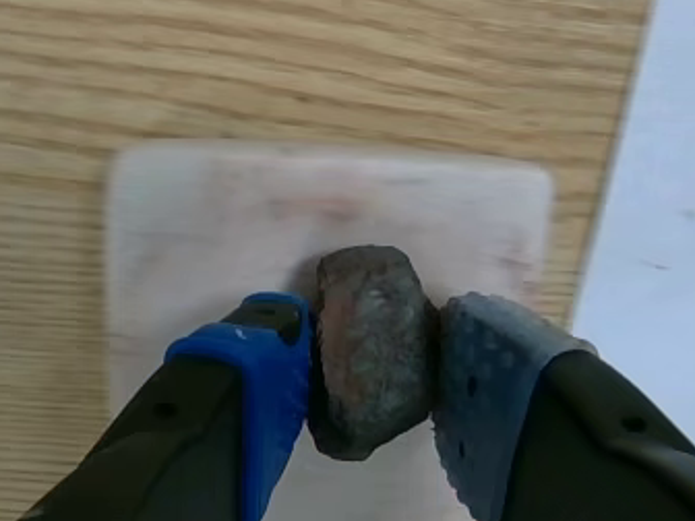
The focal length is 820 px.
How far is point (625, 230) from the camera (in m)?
0.13
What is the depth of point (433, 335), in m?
0.13
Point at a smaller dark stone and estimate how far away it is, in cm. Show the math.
Position in the image: (373, 364)
Edges: (314, 350), (434, 357)
Apparent size = sqrt((434 - 314)**2 + (357 - 350)**2) = 120 px
True size ~ 2.0 cm
Distance from the camera = focal length * true size / apparent size = 820 * 2.0 / 120 = 13.7 cm
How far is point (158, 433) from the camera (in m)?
0.10
